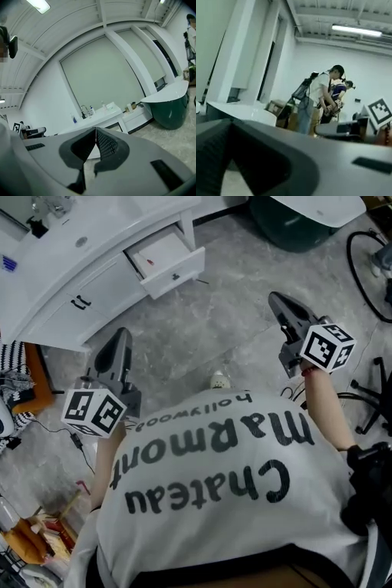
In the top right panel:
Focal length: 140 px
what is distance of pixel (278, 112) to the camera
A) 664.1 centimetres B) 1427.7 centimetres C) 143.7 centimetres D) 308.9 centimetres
D
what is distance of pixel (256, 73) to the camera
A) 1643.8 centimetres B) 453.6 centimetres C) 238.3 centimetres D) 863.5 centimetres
C
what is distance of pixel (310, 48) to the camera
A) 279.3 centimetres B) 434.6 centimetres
B
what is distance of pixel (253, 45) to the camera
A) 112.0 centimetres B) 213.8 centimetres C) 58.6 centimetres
B
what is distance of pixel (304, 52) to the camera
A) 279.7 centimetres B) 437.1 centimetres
B
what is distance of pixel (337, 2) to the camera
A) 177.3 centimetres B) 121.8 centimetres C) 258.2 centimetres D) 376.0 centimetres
C
